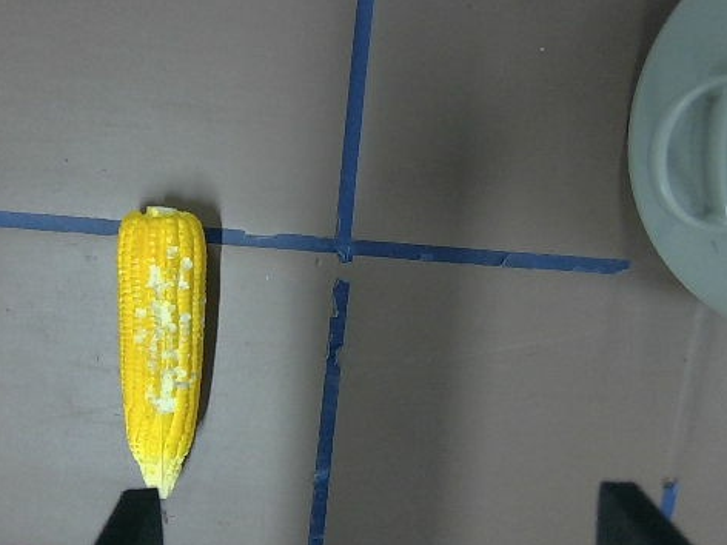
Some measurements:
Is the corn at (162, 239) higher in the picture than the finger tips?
Yes.
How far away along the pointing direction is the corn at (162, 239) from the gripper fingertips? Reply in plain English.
The forward distance from the fingertips along the approach axis to the corn at (162, 239) is 24.2 cm.
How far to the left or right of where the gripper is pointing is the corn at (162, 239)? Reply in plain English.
Compared with the fingertips, the corn at (162, 239) sits off to the side by 10.1 cm to the left.
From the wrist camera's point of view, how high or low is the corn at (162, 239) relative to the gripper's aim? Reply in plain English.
In the wrist view, the vertical jog that puts the tool tip in line with the corn at (162, 239) is 3.4 cm up.
